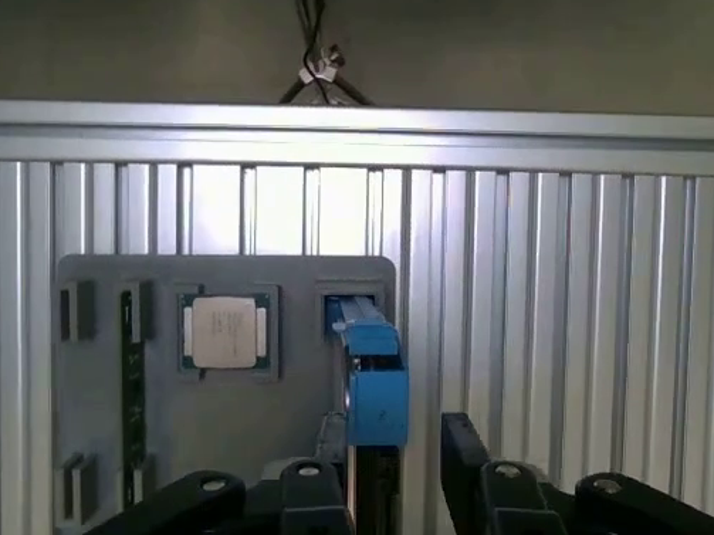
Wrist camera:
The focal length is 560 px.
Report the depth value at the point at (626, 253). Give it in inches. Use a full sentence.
The range from the camera to the point at (626, 253) is 14.0 inches.
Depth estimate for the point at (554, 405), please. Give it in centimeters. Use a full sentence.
The point at (554, 405) has a depth from the camera of 35.7 centimeters.
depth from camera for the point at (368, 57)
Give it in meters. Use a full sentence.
Looking through the camera, the point at (368, 57) is about 1.157 meters away.
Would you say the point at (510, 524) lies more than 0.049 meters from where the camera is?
Yes
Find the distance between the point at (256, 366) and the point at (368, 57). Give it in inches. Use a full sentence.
The point at (368, 57) lies at a distance from the point at (256, 366) of about 38.0 inches.
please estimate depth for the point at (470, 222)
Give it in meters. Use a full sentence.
The point at (470, 222) is at a depth of 0.351 meters.
